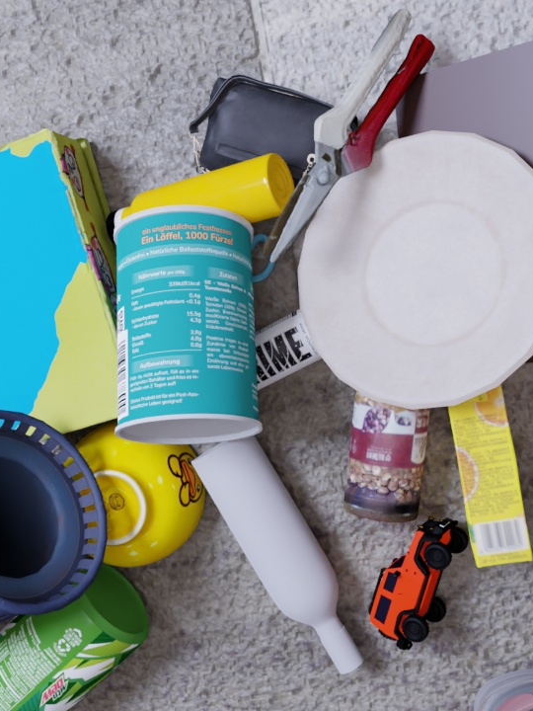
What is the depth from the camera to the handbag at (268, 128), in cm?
66.4
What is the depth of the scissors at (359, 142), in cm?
62.1
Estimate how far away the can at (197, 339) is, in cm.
63.1
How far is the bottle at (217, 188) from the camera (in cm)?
66.2
